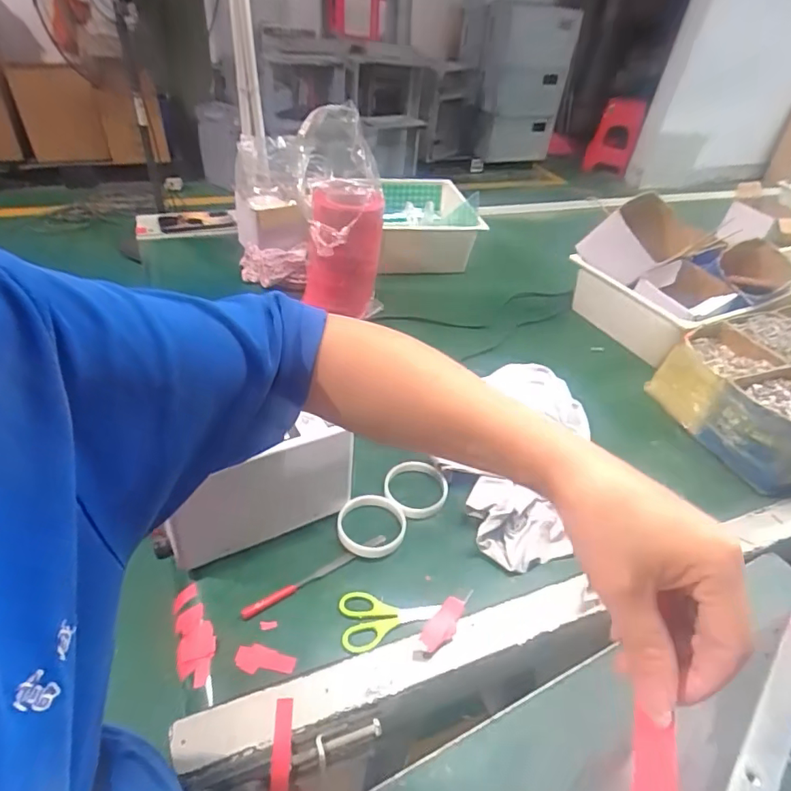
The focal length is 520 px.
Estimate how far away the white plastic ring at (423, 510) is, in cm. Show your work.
Edge pixels: (383, 489), (448, 489)
Physical span across the view ≈ 8.7 cm
Apparent span = 448 - 383 = 65 px
Depth = focal length · physical span / apparent span = 520 · 8.7 / 65 = 69.6 cm
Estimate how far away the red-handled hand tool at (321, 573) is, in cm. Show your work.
Edge pixels: (240, 616), (385, 537)
Physical span across the view ≈ 18.8 cm
Apparent span = √((385 - 240)² + (616 - 537)²) = 165 px
Depth = focal length · physical span / apparent span = 520 · 18.8 / 165 = 59.2 cm
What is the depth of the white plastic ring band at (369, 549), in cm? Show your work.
Edge pixels: (336, 527), (406, 527)
Physical span across the view ≈ 8.7 cm
Apparent span = 406 - 336 = 70 px
Depth = focal length · physical span / apparent span = 520 · 8.7 / 70 = 64.6 cm
